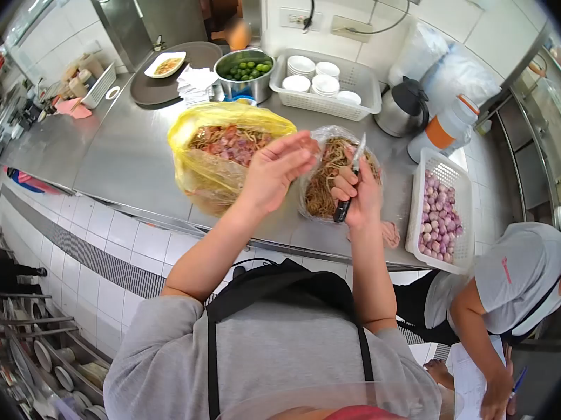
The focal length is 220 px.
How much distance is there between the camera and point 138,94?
630 millimetres

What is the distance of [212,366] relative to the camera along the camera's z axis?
0.493 feet

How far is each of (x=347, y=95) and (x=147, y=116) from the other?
67.1 centimetres

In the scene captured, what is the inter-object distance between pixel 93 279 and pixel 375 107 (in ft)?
7.027

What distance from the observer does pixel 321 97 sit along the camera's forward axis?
528 mm

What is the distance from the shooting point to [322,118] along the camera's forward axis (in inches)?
24.25

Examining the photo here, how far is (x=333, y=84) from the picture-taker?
51.4 cm

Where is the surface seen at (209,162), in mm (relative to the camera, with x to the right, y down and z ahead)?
(-125, -84, 364)

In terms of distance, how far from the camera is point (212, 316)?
22.4 cm

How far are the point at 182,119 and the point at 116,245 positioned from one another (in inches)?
58.47

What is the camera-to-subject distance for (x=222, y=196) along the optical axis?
36.6 centimetres

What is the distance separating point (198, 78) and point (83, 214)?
1795 millimetres

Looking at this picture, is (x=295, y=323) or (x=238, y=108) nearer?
(x=295, y=323)

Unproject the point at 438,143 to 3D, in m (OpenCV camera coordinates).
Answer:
(0.436, -0.181, 0.457)

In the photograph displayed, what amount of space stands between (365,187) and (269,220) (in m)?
0.321

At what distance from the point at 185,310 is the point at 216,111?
347mm

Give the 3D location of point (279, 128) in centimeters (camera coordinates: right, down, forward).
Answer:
(-0.2, -14.9, 37.5)

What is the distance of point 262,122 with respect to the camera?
37.5 cm

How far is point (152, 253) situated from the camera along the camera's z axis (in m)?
1.305
